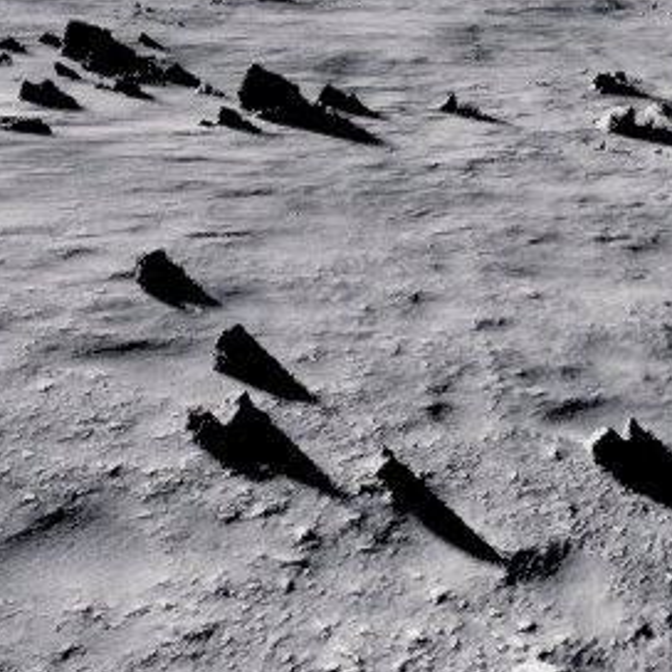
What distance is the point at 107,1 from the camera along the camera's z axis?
149ft

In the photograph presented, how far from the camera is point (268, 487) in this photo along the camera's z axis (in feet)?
19.4

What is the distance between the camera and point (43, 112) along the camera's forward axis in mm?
19659

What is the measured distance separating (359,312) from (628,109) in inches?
652

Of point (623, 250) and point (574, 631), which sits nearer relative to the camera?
point (574, 631)

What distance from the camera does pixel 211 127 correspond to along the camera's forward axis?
19.5 m

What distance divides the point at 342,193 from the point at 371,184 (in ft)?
3.82

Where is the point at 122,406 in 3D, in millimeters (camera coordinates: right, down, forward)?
(-1609, 465, 6770)

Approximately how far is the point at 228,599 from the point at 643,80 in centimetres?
3265

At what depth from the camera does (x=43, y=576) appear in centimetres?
499

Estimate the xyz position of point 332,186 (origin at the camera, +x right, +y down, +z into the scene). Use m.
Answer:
(-0.05, -2.81, 14.64)

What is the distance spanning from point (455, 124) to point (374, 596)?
62.4 feet

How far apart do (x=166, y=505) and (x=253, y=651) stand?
1.35 m

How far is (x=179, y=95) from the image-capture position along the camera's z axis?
77.1ft

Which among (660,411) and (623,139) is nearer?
(660,411)

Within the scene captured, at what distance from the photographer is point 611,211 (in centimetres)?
1459

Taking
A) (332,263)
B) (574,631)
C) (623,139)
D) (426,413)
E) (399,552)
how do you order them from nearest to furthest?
(574,631), (399,552), (426,413), (332,263), (623,139)

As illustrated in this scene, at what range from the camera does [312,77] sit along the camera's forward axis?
1116 inches

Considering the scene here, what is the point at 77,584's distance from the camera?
4957 millimetres

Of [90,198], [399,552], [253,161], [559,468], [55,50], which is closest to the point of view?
[399,552]

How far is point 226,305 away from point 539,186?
9407 millimetres

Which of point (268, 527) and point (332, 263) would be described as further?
point (332, 263)

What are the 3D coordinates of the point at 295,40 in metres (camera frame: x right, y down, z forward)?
(-2.02, -14.13, 36.57)
